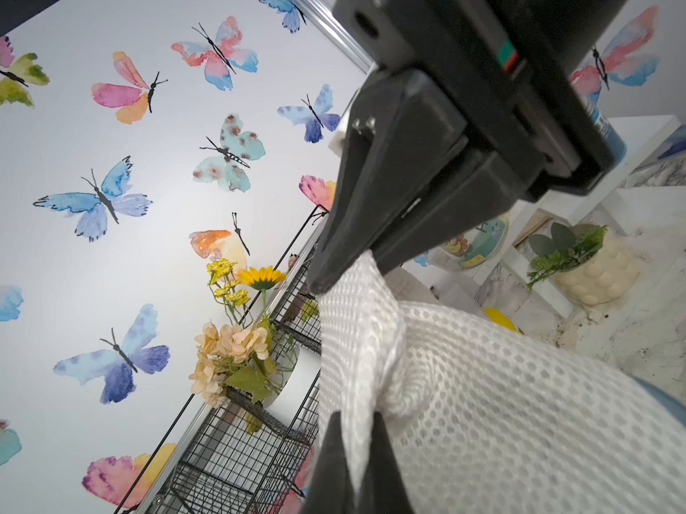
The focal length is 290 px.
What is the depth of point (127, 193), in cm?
47.5
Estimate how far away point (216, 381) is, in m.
0.339
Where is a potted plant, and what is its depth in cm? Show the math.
Location: (583, 258)
Opposite edges: (581, 301), (585, 224)
Span in pixels = sqrt((585 - 581)^2 + (301 - 224)^2) = 77 px
True span ≈ 11.0 cm
Depth = focal length * true span / span in pixels = 290 * 11.0 / 77 = 41.4 cm
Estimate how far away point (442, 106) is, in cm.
6.4
